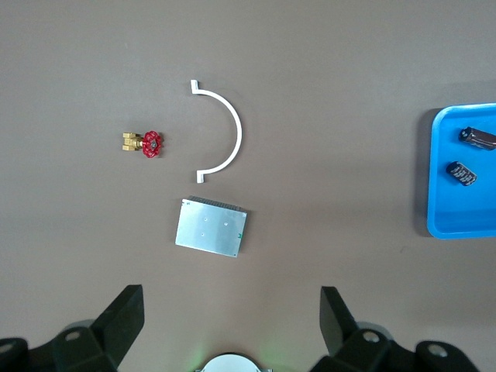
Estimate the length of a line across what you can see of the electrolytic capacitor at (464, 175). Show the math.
Real size: about 5.5 cm
Edges: (450, 164), (473, 182)
Size in the image = sqrt((473 - 450)^2 + (182 - 164)^2) = 29 px
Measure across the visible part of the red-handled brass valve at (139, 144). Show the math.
Real size: about 7.4 cm
Edges: (123, 144), (161, 144)
Size in the image = 161 - 123 = 38 px
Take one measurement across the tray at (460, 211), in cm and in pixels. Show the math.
Real size: about 25.9 cm
Edges: (461, 105), (461, 237)
Size in the image = 237 - 105 = 132 px
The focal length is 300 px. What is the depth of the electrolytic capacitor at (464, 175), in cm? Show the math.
Depth = focal length * real size / size in the image = 300 * 5.5 / 29 = 56.9 cm
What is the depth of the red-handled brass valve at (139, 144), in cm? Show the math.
Depth = focal length * real size / size in the image = 300 * 7.4 / 38 = 58.4 cm
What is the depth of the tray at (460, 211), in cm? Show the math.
Depth = focal length * real size / size in the image = 300 * 25.9 / 132 = 58.9 cm
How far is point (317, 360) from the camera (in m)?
0.707
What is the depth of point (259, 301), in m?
0.679
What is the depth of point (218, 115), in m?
0.597
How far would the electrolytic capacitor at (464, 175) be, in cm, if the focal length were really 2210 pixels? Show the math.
Depth = focal length * real size / size in the image = 2210 * 5.5 / 29 = 419.1 cm
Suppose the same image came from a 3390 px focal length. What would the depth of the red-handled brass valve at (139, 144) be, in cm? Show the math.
Depth = focal length * real size / size in the image = 3390 * 7.4 / 38 = 660.2 cm
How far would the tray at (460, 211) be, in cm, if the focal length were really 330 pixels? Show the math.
Depth = focal length * real size / size in the image = 330 * 25.9 / 132 = 64.8 cm
